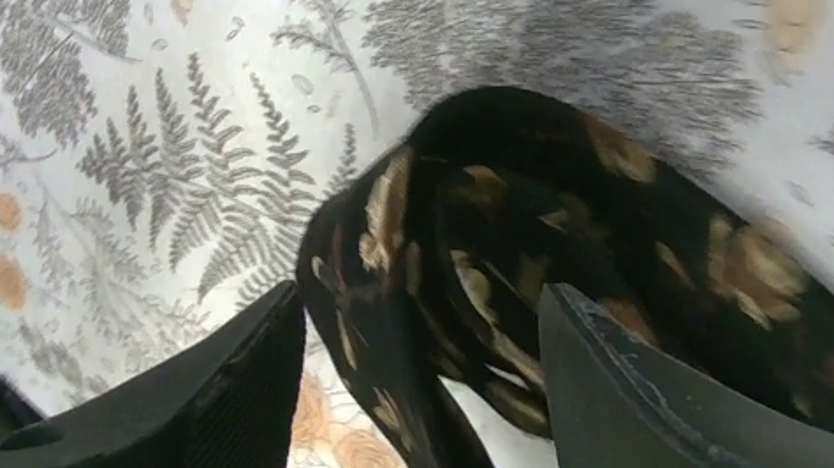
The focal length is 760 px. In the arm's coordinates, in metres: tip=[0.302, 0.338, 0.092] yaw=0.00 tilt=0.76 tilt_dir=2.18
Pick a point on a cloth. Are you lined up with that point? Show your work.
Cloth: at (516, 199)
Spot straight below the gripper: (537, 221)
Error right in the picture ≈ -0.006 m
Error up in the picture ≈ 0.006 m
Picture right, in the arm's axes = (cos(yaw), sin(yaw)) = (cos(0.00), sin(0.00)) = (1.000, 0.000)
Picture up, in the arm's axes = (-sin(yaw), cos(yaw)) = (0.000, 1.000)
Move = error right × picture right + error up × picture up = -0.006 × (1.000, 0.000) + 0.006 × (0.000, 1.000) = (-0.006, 0.006) m
New position = tip + move = (0.302, 0.338) + (-0.006, 0.006) = (0.296, 0.344) m
Distance to move = √((-0.006)² + 0.006²) = 0.008 m
Lined up (within 0.02 m)? 0.008 < 0.02, so yes
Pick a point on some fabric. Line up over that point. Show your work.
Fabric: at (95, 4)
Spot straight below the gripper: (537, 221)
Error right in the picture ≈ -0.197 m
Error up in the picture ≈ 0.055 m
Picture right, in the arm's axes = (cos(yaw), sin(yaw)) = (cos(0.00), sin(0.00)) = (1.000, 0.000)
Picture up, in the arm's axes = (-sin(yaw), cos(yaw)) = (0.000, 1.000)
Move = error right × picture right + error up × picture up = -0.197 × (1.000, 0.000) + 0.055 × (0.000, 1.000) = (-0.197, 0.055) m
New position = tip + move = (0.302, 0.338) + (-0.197, 0.055) = (0.105, 0.393) m
Distance to move = √((-0.197)² + 0.055²) = 0.205 m
Lined up before moving (within 0.02 m)? 0.205 ≥ 0.02, so no
